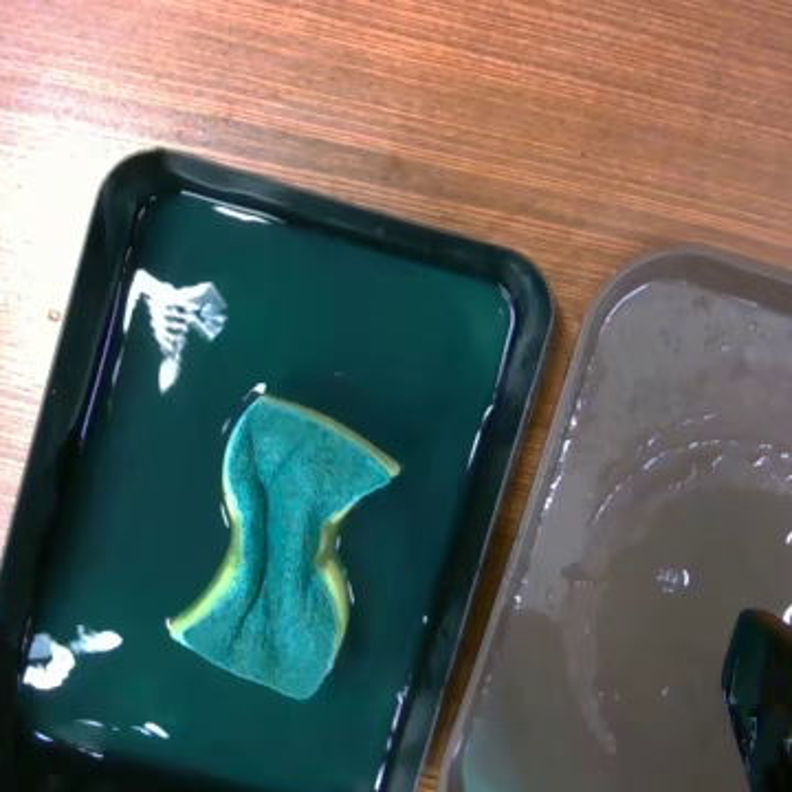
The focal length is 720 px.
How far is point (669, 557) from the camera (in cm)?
33.4
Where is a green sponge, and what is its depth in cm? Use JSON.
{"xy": [265, 623], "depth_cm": 29.8}
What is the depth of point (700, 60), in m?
0.33
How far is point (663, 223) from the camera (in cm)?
33.0
